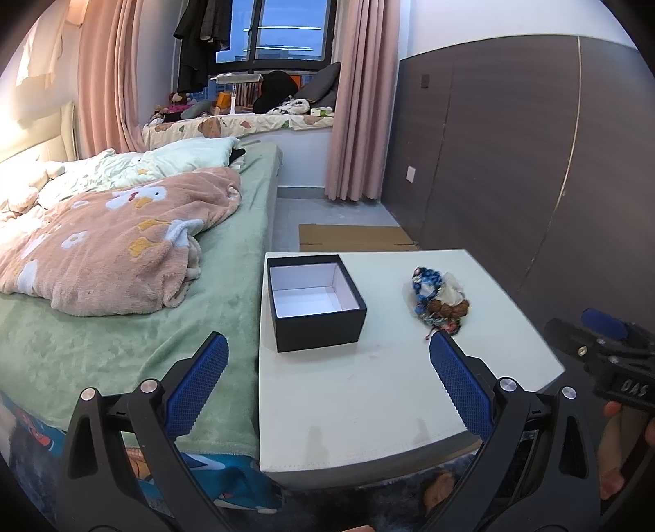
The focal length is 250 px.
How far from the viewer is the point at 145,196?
17.75 inches

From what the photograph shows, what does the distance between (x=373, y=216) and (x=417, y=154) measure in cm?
56.2

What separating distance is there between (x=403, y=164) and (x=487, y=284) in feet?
4.437

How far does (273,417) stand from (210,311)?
0.598ft

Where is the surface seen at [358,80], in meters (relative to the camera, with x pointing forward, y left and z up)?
(1.345, -0.207, 1.214)

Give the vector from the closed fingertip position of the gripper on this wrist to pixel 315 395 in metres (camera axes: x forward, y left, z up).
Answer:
(0.114, 0.013, -0.108)

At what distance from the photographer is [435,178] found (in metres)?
1.212

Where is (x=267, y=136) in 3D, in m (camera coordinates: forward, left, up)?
(1.627, 0.437, 0.911)

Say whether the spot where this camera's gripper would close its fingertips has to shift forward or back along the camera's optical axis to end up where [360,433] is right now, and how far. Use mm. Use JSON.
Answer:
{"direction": "forward", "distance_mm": 79}

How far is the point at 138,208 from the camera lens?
415 millimetres

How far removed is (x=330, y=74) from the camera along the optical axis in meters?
1.635

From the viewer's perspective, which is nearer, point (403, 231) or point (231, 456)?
point (231, 456)

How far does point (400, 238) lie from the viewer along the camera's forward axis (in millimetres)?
1518

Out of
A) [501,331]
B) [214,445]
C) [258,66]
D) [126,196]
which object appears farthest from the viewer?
[258,66]

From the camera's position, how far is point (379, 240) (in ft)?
4.821

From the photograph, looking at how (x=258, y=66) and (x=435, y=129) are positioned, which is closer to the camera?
(x=435, y=129)

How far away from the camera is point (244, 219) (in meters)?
0.592

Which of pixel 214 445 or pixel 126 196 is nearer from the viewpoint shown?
pixel 214 445

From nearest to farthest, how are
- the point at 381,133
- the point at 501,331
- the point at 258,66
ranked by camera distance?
the point at 501,331 < the point at 381,133 < the point at 258,66

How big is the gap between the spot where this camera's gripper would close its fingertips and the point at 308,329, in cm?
15.0

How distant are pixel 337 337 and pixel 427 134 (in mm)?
1371

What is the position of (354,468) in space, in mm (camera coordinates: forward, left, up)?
(188, -27, -205)

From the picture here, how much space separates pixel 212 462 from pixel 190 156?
0.944 meters

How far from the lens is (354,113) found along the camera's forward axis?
4.859ft

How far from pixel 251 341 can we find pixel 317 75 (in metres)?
2.223

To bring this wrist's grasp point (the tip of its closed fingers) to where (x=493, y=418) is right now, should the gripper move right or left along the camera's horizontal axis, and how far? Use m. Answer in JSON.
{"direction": "right", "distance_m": 0.052}

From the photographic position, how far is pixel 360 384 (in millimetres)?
260
